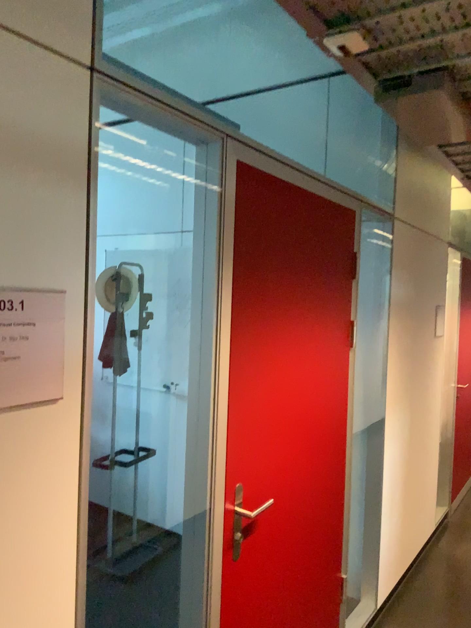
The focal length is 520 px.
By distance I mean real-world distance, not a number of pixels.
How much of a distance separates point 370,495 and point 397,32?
221 cm

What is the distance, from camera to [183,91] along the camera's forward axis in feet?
11.5

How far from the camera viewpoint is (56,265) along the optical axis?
40.0 inches

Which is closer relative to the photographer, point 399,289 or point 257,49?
point 399,289

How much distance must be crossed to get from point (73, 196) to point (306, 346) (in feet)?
3.63

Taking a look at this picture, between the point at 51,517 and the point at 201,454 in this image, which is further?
the point at 201,454

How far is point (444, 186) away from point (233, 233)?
97.9 inches

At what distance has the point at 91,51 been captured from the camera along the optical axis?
105cm

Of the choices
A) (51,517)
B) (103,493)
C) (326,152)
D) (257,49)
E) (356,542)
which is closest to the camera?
(51,517)

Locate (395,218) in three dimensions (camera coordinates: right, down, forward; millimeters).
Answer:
(828, -458, 2689)

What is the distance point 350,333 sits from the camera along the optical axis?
2.25m

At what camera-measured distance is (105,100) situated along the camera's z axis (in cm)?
111

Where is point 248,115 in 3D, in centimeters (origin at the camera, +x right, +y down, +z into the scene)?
(8, -119, 323)

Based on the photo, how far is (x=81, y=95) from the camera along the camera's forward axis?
3.42 ft

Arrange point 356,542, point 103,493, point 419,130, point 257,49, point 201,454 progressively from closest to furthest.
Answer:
point 201,454 < point 419,130 < point 356,542 < point 257,49 < point 103,493

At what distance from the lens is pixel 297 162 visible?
2975 mm

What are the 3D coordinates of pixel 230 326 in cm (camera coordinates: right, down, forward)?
(-1, 6, 151)

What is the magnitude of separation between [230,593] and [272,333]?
0.80 m

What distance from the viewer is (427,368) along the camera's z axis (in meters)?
3.42

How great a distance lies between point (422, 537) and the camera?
3625 millimetres

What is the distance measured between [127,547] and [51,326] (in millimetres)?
2859

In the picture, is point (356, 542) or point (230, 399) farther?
point (356, 542)

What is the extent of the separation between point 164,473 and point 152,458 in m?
0.13
